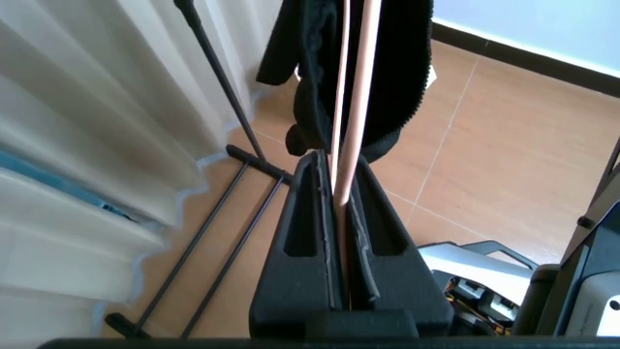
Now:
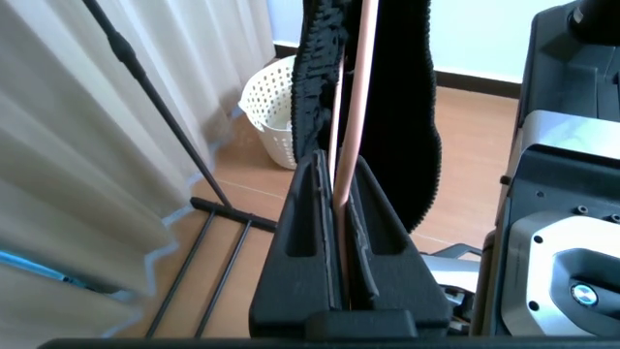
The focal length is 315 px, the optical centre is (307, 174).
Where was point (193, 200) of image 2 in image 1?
[228, 147]
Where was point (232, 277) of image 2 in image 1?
[258, 229]
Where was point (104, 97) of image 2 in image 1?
[154, 36]
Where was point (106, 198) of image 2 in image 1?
[148, 138]
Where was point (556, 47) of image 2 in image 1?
out of view
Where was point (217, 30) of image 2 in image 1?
out of view
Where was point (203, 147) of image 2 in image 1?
[245, 96]
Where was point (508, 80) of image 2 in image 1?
[590, 68]
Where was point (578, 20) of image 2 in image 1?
out of view
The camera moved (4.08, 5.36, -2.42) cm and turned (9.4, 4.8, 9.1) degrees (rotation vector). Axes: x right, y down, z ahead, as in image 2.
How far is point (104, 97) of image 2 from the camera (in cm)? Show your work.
In image 1: (154, 36)
Lens distortion: small
With the camera's turn undone = (154, 36) rotated by (-9.4, -4.8, -9.1) degrees = (113, 116)
Shift in y = 116 − 97 = 19 px
Pixels from centre = 116 − 174 = -58 px
Depth = (focal length × move down − pixels from centre × move ahead) ÷ shift = (315 × 5.36 − (-58) × (-2.42)) ÷ 19 = (1688.4 − 140.36) ÷ 19 = 1548.04 ÷ 19 = 81.5 cm
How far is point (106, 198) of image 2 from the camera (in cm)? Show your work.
In image 1: (148, 138)
Lens distortion: small
With the camera's turn undone = (148, 138) rotated by (-9.4, -4.8, -9.1) degrees = (113, 218)
Shift in y = 218 − 198 = 20 px
Pixels from centre = 218 − 174 = 44 px
Depth = (focal length × move down − pixels from centre × move ahead) ÷ shift = (315 × 5.36 − 44 × (-2.42)) ÷ 20 = (1688.4 − (-106.48)) ÷ 20 = 1794.88 ÷ 20 = 89.7 cm
